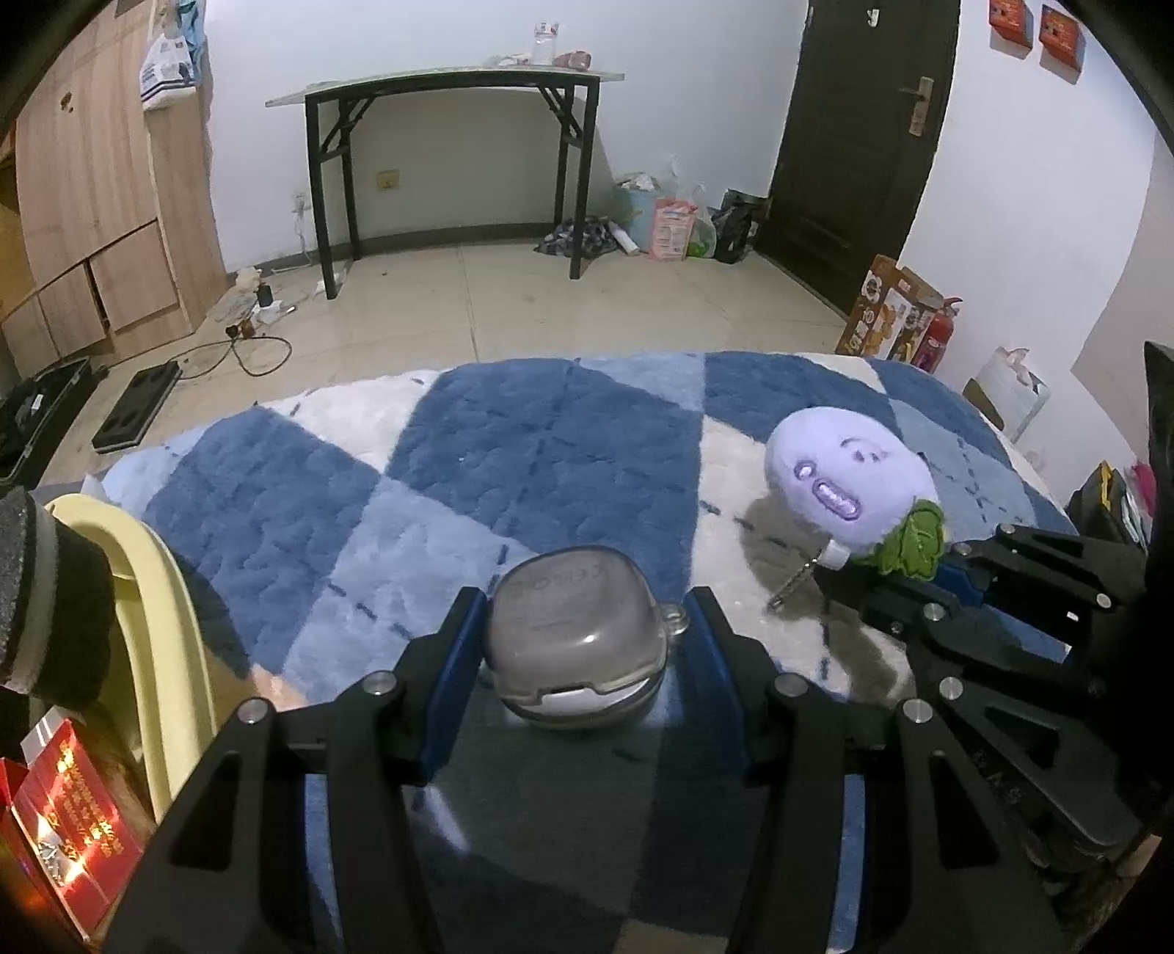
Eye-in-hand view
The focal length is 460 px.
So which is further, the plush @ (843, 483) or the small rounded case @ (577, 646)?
plush
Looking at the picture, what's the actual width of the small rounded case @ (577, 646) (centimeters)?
4.8
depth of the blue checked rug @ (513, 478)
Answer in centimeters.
20.0
